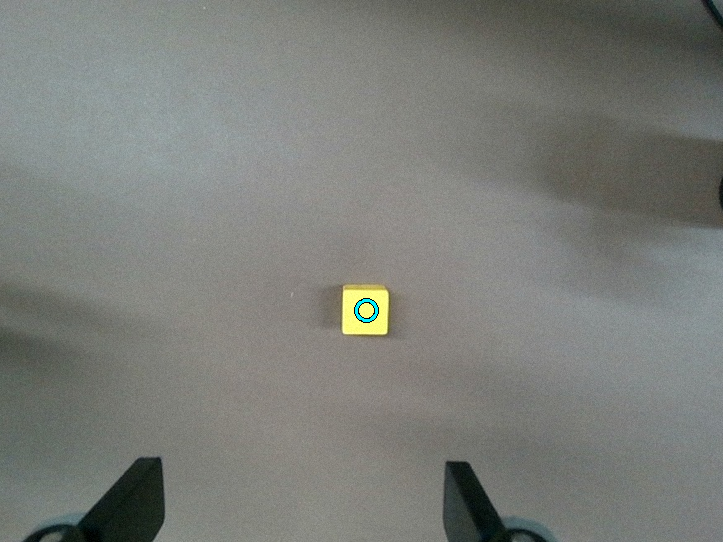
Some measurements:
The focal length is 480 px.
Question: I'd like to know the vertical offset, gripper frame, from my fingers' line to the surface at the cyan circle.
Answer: Should be 0.6 cm up.

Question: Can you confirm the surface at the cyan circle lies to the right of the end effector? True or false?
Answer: True

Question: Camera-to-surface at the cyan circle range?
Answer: The camera is 51.9 cm from the surface at the cyan circle.

